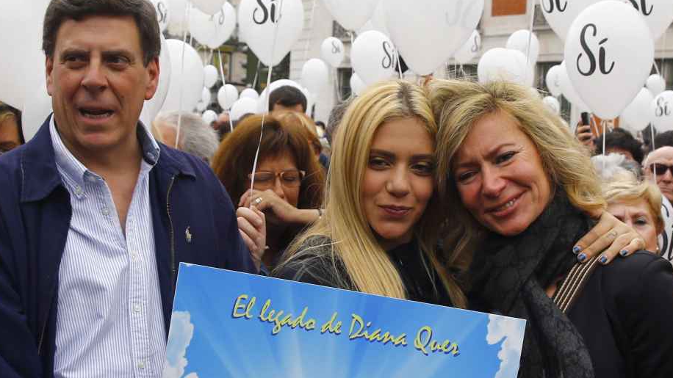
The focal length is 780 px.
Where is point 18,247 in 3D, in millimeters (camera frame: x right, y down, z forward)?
(-658, 122, 1605)

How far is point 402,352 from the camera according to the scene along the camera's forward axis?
164 centimetres

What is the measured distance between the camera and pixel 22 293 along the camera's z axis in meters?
1.60

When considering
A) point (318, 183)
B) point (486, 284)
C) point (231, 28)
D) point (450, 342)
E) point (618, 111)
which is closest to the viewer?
point (450, 342)

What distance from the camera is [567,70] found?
5.51 meters

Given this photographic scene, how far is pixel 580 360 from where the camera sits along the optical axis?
1767mm

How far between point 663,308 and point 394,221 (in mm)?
674

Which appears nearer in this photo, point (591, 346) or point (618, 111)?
point (591, 346)

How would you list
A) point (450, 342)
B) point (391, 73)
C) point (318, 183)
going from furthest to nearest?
point (391, 73) > point (318, 183) > point (450, 342)

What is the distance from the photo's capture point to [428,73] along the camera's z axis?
4.61 meters

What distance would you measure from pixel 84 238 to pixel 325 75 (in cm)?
1137

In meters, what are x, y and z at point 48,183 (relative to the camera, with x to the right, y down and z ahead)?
(-0.62, -0.01, 1.68)

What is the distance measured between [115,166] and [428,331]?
2.73ft

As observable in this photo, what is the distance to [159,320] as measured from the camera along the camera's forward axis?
178cm

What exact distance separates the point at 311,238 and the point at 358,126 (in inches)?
12.8

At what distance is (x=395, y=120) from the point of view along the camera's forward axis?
2.02 metres

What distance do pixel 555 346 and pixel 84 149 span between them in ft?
3.88

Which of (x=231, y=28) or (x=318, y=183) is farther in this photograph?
(x=231, y=28)

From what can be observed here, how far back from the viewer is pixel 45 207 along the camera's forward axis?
167 cm

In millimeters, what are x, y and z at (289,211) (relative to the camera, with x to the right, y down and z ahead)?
(-186, 87, 3055)

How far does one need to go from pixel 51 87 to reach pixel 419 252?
1.04 meters

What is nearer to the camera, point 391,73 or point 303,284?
point 303,284

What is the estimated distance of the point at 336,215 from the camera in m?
2.06
